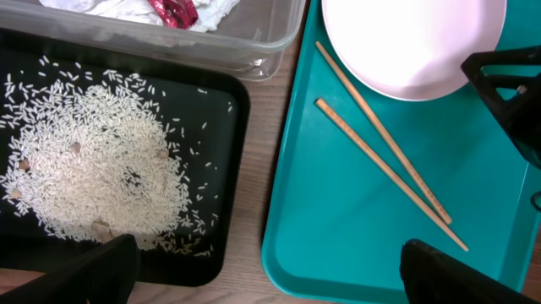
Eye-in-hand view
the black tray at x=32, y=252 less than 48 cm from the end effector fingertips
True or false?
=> True.
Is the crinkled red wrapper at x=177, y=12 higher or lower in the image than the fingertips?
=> Higher.
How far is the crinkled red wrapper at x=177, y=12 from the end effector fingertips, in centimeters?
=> 21.0 cm.
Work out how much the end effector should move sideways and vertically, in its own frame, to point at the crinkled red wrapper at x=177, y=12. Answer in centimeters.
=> Left: 7.6 cm, up: 7.7 cm.
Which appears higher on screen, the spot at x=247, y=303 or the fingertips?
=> The fingertips.
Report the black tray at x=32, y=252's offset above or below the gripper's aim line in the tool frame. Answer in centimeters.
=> Down: 11.9 cm.
